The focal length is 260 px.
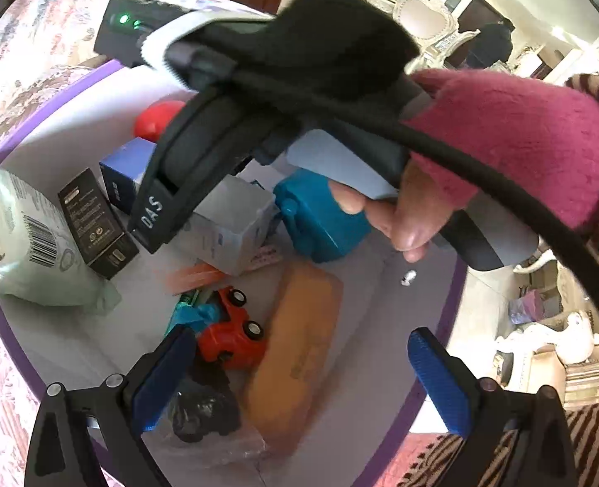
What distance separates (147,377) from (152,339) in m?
0.15

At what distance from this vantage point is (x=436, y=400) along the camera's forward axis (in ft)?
0.24

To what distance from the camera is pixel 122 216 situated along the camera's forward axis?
0.687ft

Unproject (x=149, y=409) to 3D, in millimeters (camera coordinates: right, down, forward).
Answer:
(-49, 53, 60)

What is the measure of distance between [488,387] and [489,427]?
20 millimetres

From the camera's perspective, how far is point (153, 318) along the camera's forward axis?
192 millimetres

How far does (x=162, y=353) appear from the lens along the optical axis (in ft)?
0.26

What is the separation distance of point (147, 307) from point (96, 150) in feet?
0.65

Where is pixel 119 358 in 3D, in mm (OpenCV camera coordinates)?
(-160, 100, 168)

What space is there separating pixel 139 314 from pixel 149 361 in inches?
5.77

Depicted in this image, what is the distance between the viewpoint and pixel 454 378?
0.07 m

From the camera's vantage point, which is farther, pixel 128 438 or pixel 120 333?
pixel 120 333

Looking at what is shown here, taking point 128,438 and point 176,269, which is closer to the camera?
point 128,438

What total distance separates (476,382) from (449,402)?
0.01 meters

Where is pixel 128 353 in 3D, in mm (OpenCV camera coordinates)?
(-151, 95, 173)

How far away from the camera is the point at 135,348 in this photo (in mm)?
177

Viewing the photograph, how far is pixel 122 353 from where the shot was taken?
0.562ft

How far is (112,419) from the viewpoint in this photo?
44 millimetres

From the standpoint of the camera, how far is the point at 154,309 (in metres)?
0.20
